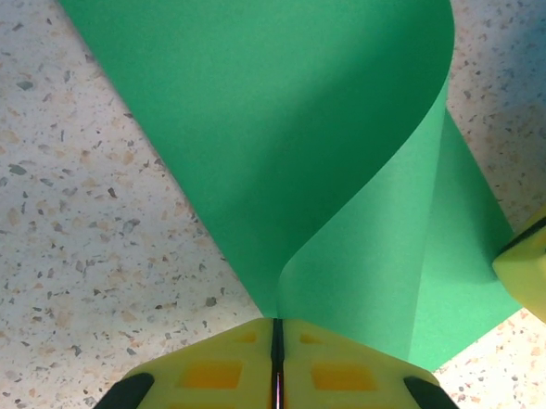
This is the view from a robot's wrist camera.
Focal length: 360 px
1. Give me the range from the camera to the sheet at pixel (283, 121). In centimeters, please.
It's about 12.2 cm away.
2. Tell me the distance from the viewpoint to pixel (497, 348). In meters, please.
0.136 m, roughly.
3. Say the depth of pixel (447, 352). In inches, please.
Its depth is about 5.3 in.
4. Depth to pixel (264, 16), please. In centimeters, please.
Roughly 12.0 cm from the viewpoint.
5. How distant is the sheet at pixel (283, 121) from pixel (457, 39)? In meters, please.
Roughly 0.070 m in a straight line.
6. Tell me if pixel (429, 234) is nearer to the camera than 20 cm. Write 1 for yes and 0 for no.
1
